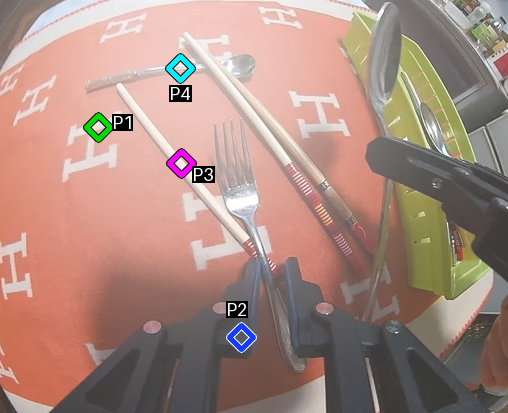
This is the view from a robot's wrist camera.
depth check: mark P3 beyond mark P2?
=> Yes
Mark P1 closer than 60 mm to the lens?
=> No
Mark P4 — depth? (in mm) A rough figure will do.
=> About 146 mm
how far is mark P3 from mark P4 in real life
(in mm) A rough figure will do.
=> About 85 mm
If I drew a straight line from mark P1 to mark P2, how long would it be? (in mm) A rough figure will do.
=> About 158 mm
